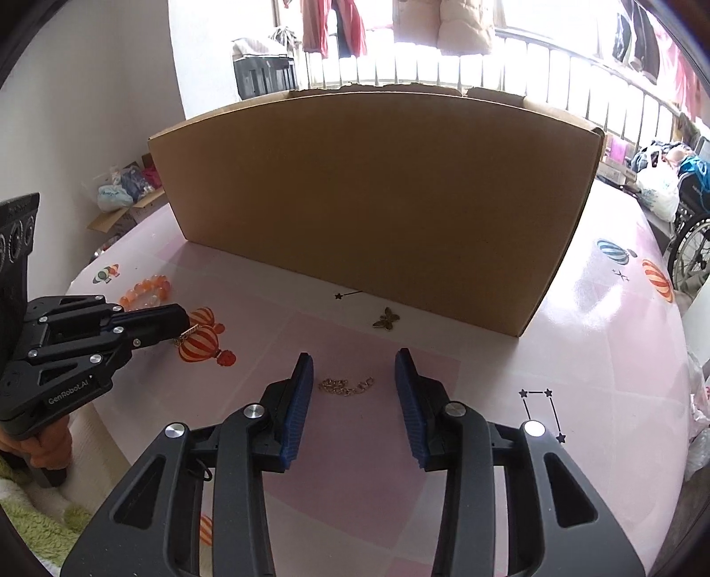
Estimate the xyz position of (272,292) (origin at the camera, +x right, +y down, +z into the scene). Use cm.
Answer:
(-5.2, -0.1, 17.2)

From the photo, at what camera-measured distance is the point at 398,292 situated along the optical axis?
150mm

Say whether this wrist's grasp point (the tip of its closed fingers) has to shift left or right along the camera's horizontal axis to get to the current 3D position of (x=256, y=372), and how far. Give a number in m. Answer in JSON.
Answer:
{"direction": "left", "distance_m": 0.051}

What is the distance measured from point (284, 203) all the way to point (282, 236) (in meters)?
0.026

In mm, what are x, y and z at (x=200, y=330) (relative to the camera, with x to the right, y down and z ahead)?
(-96, 24, 154)

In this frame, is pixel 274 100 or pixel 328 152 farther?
pixel 274 100

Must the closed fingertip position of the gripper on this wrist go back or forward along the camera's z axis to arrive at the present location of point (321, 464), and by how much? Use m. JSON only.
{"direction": "back", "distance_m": 0.032}

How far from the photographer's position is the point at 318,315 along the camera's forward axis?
15.6cm

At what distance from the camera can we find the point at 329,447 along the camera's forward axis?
10.2cm

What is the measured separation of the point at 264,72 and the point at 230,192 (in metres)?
1.364

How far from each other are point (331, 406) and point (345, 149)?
0.111 meters

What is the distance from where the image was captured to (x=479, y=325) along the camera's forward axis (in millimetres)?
137

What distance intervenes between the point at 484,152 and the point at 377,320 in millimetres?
101

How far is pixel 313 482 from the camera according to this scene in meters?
0.091

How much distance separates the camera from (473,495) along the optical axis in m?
0.043

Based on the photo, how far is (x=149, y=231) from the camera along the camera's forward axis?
27.6cm

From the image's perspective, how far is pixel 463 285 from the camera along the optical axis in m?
0.124

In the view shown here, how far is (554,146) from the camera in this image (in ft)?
0.199

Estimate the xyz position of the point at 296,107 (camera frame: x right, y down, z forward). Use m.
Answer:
(-0.023, -0.077, 0.092)

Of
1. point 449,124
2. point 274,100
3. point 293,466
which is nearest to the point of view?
point 449,124

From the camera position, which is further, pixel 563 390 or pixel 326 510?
pixel 563 390

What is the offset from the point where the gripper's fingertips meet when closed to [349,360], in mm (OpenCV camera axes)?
(-2, -3, 4)

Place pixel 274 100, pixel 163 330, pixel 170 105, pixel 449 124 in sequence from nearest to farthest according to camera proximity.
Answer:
pixel 449 124
pixel 163 330
pixel 274 100
pixel 170 105

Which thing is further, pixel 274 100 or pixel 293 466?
pixel 274 100

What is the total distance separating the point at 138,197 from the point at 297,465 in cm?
116.7

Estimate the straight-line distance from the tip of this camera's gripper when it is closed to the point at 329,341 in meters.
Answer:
0.022

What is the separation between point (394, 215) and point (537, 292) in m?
0.075
